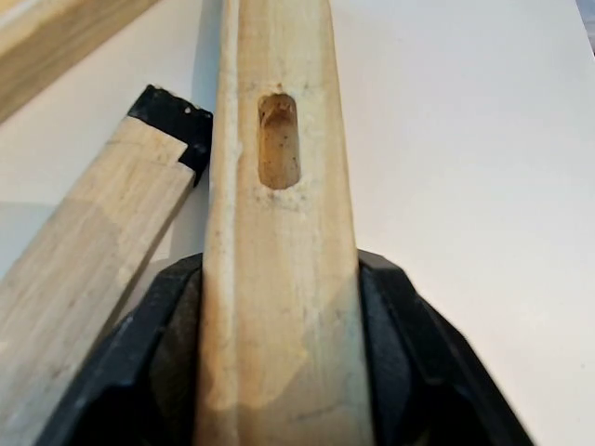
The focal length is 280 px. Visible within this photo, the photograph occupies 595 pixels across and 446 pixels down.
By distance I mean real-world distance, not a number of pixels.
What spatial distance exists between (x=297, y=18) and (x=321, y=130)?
5.5 centimetres

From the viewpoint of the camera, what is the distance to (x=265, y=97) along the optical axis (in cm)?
9.6

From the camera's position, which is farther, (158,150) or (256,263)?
(158,150)

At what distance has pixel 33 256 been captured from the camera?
0.083m

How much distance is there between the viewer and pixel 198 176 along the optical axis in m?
0.110

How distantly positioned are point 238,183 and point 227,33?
0.064 metres

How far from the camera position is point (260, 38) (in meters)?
0.105

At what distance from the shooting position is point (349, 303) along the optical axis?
0.240ft

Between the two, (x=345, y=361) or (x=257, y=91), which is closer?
(x=345, y=361)

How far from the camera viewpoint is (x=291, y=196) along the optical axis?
84mm

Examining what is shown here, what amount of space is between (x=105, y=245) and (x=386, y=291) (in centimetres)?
8.5

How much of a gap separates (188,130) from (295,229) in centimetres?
6.6

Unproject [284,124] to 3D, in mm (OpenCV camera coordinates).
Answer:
(-2, -40, 99)

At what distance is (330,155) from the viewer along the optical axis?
8.9cm

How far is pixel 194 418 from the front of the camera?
0.066m

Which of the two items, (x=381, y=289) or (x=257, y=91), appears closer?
(x=381, y=289)

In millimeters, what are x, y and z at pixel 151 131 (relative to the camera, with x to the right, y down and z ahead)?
(-52, -41, 107)

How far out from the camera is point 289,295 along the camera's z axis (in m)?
0.073

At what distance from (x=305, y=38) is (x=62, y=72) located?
0.104 m

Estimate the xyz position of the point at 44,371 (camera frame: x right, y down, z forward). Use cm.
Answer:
(-6.5, 3.5, 7.4)

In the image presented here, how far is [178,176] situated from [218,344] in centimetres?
6.5
